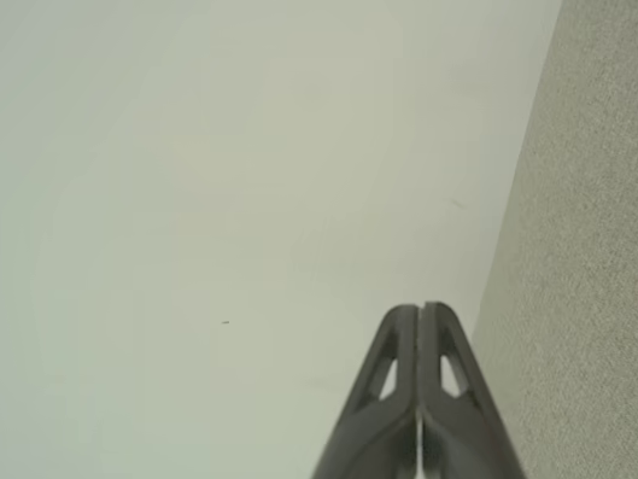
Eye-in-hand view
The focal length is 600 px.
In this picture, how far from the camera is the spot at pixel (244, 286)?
~702 millimeters
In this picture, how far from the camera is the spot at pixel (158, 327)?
~740 millimeters
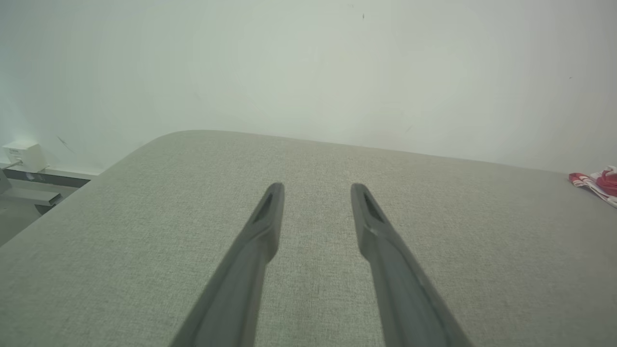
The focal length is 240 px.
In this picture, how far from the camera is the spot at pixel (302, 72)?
~581 millimeters
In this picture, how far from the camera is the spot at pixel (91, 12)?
~530 millimeters
